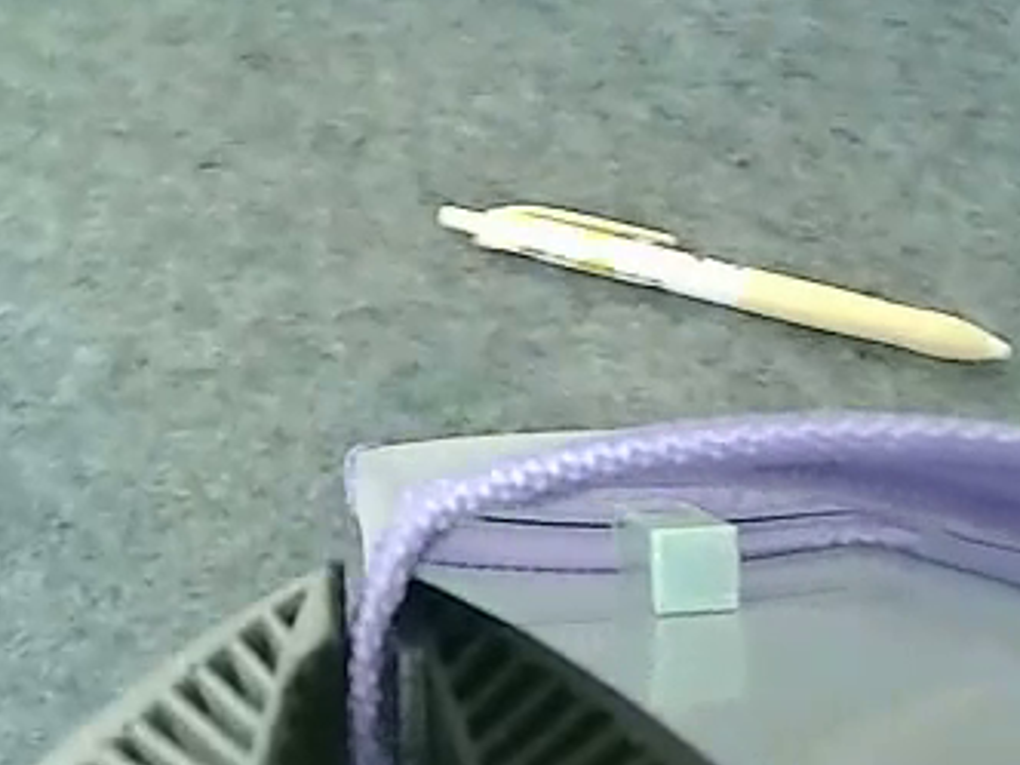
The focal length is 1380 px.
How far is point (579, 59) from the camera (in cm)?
38.2
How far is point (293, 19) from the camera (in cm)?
38.2
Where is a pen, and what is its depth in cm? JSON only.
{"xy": [612, 250], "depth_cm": 34.9}
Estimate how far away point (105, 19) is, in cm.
37.7
